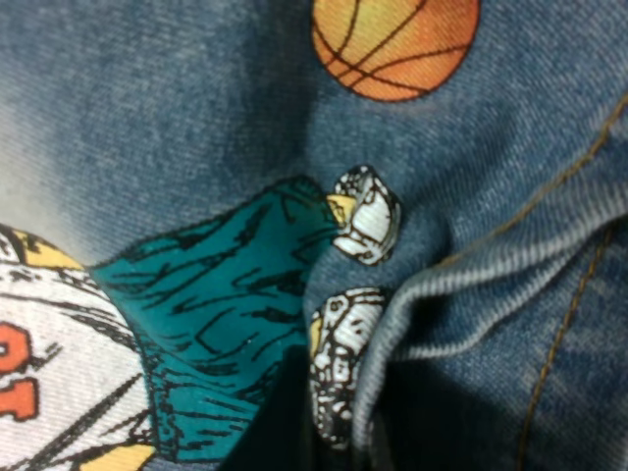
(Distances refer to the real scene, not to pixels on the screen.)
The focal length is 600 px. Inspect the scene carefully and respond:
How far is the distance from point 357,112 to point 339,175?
10mm

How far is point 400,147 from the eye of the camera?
0.091 metres

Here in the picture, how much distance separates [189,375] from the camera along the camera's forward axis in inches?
4.08

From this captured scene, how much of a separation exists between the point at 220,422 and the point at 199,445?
1.3cm

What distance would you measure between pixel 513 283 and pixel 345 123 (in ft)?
0.115

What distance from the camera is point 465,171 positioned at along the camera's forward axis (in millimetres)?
92

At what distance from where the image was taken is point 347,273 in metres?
0.095

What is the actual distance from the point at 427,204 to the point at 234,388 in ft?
0.150

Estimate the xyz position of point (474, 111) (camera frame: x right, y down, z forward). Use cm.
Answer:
(2.4, -1.9, 9.0)

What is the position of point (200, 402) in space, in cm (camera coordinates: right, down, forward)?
(-1.9, 2.7, 9.6)

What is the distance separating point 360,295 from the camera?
0.093 metres

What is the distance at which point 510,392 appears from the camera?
0.315ft

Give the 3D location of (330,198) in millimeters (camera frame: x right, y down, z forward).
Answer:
(2, -6, 96)

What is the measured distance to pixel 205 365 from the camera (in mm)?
104

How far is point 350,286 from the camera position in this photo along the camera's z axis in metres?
0.094

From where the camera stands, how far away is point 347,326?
0.092 meters

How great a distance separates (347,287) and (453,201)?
0.070ft
